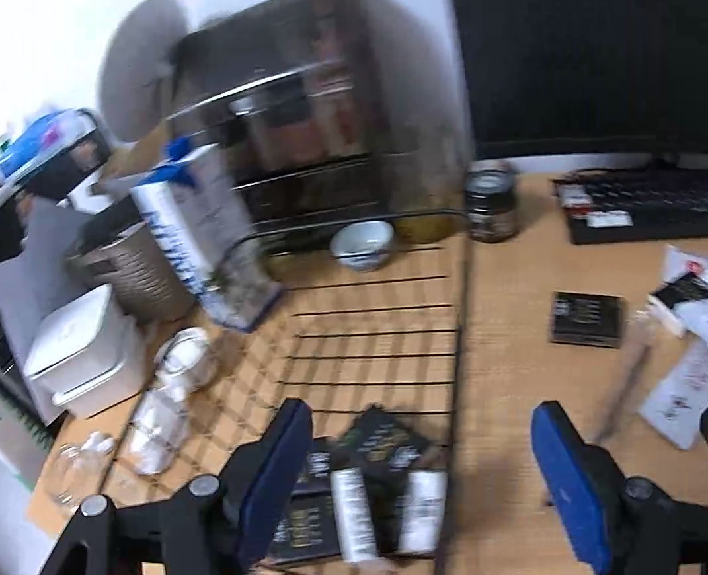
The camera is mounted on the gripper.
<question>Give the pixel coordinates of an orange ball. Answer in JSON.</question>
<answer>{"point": null}</answer>
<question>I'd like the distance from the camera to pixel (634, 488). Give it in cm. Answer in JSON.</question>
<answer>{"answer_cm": 6.2}</answer>
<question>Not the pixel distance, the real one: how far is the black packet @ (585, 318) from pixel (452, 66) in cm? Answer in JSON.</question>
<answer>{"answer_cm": 36.5}</answer>
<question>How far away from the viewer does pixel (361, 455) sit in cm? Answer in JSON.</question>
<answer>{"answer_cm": 26.9}</answer>
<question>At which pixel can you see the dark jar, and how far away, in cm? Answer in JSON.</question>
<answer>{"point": [489, 206], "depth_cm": 40.8}</answer>
